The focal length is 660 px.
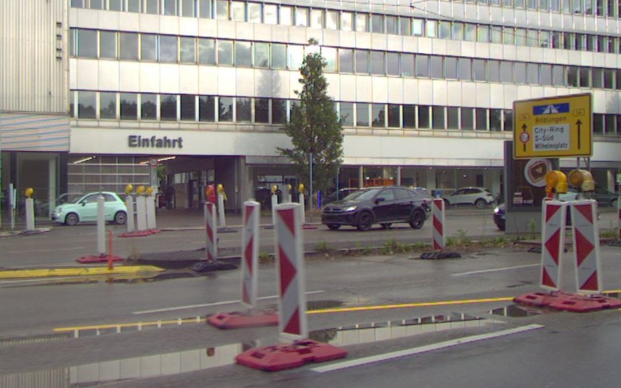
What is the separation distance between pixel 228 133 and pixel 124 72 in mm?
7495

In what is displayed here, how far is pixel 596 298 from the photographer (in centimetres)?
848

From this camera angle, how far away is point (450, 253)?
14.0 m

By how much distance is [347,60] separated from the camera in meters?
49.5

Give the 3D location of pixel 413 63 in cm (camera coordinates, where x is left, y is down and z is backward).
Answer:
(-705, -885, -4796)

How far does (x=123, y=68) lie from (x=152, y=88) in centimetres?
392

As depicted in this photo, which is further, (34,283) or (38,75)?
(38,75)

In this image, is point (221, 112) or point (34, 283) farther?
point (221, 112)

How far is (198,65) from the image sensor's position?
39914mm

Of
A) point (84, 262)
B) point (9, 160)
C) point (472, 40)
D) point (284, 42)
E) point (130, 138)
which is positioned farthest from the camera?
point (472, 40)

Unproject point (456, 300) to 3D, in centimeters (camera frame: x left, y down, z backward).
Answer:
(-173, 123, -839)

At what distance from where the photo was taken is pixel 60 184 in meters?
30.9

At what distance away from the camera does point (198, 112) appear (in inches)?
1932

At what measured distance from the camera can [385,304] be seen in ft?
26.3

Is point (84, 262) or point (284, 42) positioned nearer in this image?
point (84, 262)

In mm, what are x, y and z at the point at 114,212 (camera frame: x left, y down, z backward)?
(9064, 860, -29299)

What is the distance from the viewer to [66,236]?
17320 millimetres

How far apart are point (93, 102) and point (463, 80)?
26.8 metres

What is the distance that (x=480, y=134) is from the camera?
50.4 meters

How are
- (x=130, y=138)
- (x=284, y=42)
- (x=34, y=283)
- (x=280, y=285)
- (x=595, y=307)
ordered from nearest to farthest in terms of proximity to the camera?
(x=280, y=285), (x=595, y=307), (x=34, y=283), (x=130, y=138), (x=284, y=42)

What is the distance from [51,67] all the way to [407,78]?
2567 cm

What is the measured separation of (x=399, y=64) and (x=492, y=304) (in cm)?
4157

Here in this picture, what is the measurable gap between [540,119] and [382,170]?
32860 mm
